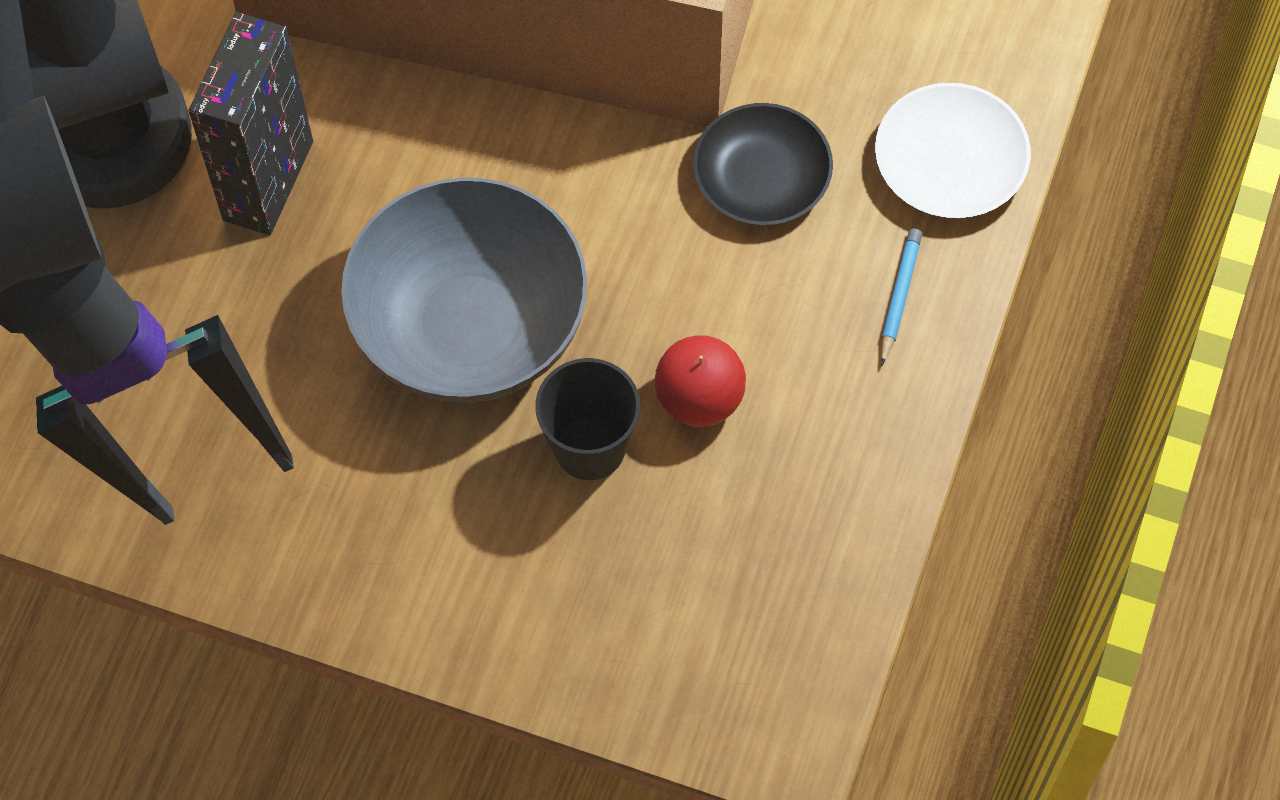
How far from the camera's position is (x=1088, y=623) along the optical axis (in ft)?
5.904

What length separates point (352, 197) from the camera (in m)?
2.092

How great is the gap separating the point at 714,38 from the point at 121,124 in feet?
1.506

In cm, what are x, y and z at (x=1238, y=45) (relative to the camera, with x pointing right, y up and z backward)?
(56.5, 33.5, -250.9)

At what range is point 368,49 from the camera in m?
2.142

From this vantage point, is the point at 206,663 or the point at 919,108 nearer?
the point at 919,108

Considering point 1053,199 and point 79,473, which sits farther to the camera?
point 1053,199

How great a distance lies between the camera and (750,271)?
2.062 meters

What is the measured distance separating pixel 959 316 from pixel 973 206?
92mm

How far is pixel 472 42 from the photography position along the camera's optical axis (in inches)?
82.33

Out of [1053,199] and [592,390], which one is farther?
[1053,199]

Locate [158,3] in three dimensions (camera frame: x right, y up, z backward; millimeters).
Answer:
(-393, 323, -2168)

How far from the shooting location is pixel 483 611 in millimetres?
1948

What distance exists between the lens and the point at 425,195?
2.031 metres

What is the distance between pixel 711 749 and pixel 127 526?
466 millimetres

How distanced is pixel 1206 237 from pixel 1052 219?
1277 mm

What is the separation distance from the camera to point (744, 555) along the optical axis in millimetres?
1965
